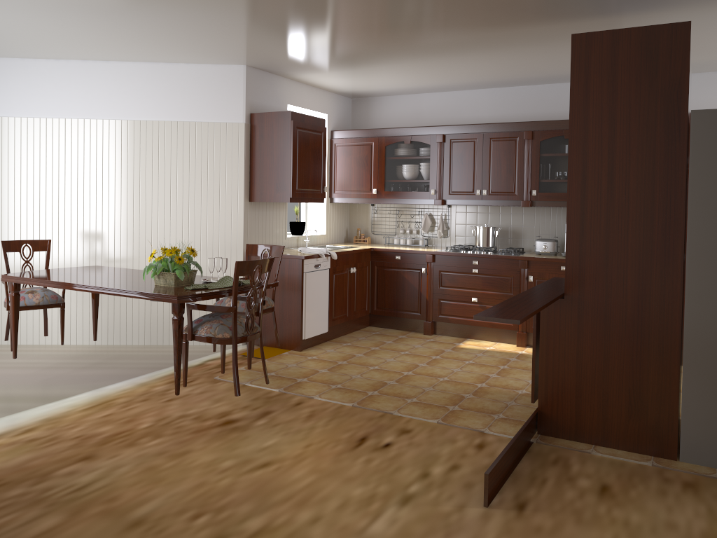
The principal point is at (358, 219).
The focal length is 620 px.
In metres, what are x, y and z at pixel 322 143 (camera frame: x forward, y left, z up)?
(5.68, 0.33, 0.69)

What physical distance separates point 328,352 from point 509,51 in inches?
111

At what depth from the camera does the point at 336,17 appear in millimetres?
3941

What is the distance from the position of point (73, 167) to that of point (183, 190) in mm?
954

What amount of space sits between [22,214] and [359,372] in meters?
3.19

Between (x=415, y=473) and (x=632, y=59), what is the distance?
2331mm

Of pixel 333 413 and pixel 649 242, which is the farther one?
pixel 333 413

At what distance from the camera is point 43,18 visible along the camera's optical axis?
161 inches

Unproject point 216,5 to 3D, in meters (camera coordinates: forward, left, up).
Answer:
(3.74, 0.86, 1.29)

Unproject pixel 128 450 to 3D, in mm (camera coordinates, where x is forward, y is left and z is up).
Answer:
(3131, 1163, -1170)

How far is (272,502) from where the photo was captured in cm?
262

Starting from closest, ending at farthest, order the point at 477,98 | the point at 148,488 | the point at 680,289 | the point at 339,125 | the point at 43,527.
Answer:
the point at 43,527 < the point at 148,488 < the point at 680,289 < the point at 477,98 < the point at 339,125

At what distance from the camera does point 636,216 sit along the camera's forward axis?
10.4 feet

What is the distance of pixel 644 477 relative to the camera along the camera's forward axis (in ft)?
9.61

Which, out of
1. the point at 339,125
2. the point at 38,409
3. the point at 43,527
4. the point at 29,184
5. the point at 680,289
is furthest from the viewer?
the point at 339,125

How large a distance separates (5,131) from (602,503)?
17.1 feet

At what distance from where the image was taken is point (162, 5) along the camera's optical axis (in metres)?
3.77

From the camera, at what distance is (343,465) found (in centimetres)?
300

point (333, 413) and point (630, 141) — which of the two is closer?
point (630, 141)

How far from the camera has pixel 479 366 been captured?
4861 millimetres

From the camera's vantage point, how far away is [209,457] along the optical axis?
3064mm

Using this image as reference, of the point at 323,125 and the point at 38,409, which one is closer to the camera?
the point at 38,409

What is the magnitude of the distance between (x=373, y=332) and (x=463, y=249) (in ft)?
3.93
